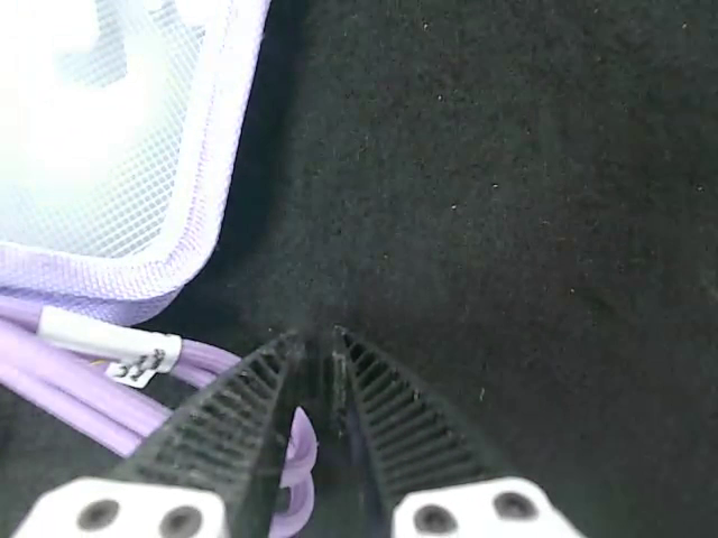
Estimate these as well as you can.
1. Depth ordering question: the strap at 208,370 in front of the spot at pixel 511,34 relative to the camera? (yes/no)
yes
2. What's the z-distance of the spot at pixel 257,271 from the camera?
about 14.3 cm
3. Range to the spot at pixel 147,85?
about 14.3 cm
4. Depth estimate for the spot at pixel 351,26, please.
about 14.6 cm
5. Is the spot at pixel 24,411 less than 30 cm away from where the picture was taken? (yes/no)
yes
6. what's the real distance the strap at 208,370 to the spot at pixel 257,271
about 3.0 cm
